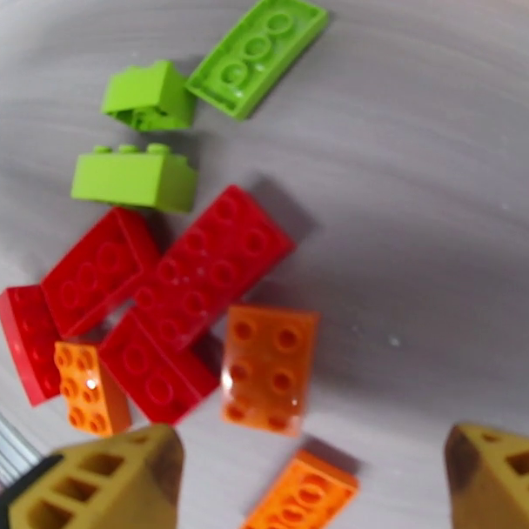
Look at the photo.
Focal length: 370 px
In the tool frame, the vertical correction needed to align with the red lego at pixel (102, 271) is 2.1 cm up.
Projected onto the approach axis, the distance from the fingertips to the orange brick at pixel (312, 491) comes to 2.0 cm.
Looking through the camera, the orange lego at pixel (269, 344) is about 12.8 cm away.
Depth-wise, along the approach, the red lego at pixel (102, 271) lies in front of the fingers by 6.2 cm.
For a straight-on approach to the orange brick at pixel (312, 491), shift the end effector 0.5 cm left and 6.8 cm down.
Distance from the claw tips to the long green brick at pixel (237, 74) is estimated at 14.6 cm.
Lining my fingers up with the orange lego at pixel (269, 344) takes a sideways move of 2.0 cm left.
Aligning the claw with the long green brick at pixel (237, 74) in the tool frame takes 3.7 cm left and 9.5 cm up.
